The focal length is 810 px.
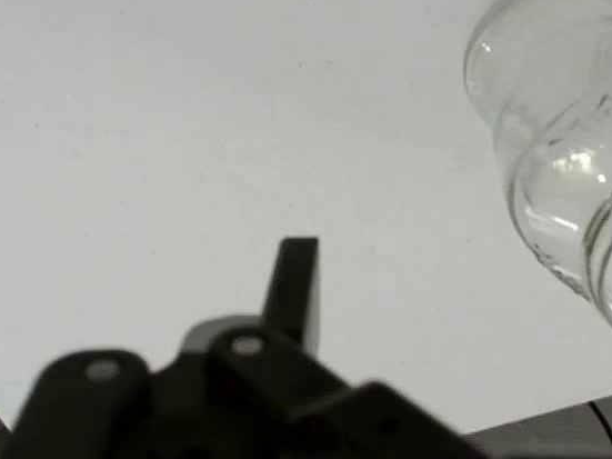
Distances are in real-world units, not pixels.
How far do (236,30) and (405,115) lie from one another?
0.278ft

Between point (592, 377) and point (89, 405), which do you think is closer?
point (89, 405)

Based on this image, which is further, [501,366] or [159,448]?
[501,366]

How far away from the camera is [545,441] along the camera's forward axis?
2.815 feet

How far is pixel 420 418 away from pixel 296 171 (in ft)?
0.99

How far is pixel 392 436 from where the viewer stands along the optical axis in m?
0.09

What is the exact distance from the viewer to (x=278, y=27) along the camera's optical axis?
35.1cm

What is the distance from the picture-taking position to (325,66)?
360 mm

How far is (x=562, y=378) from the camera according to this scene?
45.8cm

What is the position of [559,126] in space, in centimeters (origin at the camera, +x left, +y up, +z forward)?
(-7.8, 3.2, 24.1)

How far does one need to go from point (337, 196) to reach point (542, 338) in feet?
0.47

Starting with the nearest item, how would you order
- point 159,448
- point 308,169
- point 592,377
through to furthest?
point 159,448 < point 308,169 < point 592,377

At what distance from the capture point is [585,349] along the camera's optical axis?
0.45m

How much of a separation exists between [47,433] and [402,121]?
0.29 meters

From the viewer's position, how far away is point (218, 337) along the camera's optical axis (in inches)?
4.63

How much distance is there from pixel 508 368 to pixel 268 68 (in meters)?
0.22

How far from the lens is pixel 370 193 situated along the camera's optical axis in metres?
0.40

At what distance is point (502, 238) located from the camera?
405 millimetres

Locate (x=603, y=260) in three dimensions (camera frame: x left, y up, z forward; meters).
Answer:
(-0.080, -0.009, 0.213)

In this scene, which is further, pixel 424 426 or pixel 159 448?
pixel 159 448

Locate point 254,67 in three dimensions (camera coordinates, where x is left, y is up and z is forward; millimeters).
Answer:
(22, 72, 362)

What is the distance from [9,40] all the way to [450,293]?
0.24 metres

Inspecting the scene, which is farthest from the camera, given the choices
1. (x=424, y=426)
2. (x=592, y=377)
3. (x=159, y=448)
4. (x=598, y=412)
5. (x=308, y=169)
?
(x=598, y=412)
